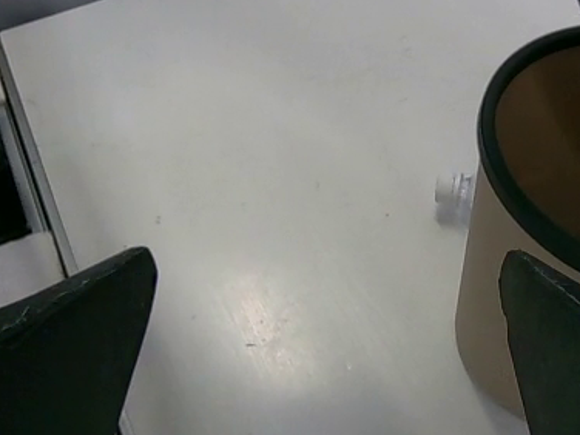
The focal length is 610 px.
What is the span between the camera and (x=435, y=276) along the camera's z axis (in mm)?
536

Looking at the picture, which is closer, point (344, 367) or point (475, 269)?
point (475, 269)

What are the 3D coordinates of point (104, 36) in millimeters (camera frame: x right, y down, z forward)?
(-232, -229, 773)

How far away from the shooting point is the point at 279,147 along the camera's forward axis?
2.102ft

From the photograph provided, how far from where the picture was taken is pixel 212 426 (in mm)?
481

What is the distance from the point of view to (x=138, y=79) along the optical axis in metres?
0.720

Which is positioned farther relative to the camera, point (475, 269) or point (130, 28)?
point (130, 28)

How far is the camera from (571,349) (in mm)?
98

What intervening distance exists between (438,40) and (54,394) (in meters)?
0.697

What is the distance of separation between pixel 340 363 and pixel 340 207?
0.157 meters

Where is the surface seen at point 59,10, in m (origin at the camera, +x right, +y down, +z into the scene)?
(-0.318, -0.288, 0.854)

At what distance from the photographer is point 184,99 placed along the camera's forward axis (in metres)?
0.694

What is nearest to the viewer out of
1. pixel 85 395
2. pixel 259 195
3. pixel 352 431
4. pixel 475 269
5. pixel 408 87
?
pixel 85 395

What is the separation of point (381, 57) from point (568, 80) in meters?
0.374

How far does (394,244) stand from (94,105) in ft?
1.241

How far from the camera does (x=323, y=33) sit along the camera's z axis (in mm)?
744

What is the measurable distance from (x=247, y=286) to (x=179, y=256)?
72mm

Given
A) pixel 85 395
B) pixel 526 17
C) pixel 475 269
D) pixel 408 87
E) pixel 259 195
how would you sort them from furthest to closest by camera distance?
1. pixel 526 17
2. pixel 408 87
3. pixel 259 195
4. pixel 475 269
5. pixel 85 395

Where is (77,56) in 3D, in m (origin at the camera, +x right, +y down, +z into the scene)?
(-0.257, -0.197, 0.754)

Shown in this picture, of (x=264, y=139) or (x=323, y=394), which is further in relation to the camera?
(x=264, y=139)

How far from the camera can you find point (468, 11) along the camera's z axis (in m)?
0.749

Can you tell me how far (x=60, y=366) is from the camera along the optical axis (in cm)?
10.8

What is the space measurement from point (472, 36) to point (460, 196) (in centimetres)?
26.0
